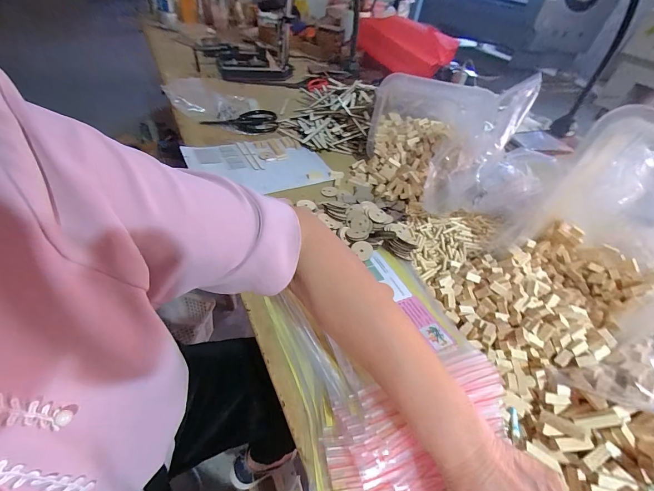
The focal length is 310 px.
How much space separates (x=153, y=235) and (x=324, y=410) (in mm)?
238

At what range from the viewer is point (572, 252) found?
0.524 meters

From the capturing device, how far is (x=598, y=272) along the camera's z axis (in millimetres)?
491

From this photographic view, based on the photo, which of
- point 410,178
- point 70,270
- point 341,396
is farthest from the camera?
point 410,178

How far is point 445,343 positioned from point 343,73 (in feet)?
3.439

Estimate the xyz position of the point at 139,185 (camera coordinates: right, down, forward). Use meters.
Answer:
(-0.119, -0.038, 0.199)

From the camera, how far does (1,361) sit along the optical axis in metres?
0.190

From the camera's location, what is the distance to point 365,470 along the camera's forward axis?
272 millimetres

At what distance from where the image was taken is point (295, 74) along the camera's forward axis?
106.1cm

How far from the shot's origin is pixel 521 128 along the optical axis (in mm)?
1006

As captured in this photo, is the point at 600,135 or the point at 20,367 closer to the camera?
the point at 20,367

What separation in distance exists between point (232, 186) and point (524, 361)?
402mm

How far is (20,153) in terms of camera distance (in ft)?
0.470

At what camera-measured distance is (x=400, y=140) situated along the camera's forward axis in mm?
688

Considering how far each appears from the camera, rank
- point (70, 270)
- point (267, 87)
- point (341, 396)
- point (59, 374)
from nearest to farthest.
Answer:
1. point (70, 270)
2. point (59, 374)
3. point (341, 396)
4. point (267, 87)

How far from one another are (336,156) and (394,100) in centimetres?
21.9

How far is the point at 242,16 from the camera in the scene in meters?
1.334

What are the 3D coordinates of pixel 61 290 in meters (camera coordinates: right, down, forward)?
(-0.158, 0.027, 0.186)

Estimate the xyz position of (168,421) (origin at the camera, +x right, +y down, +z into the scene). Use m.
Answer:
(-0.151, 0.167, 0.298)

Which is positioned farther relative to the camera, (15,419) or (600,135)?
(600,135)

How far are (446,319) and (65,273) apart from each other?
40.2cm

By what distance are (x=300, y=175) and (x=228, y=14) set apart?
120.0cm

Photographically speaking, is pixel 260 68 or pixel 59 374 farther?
pixel 260 68
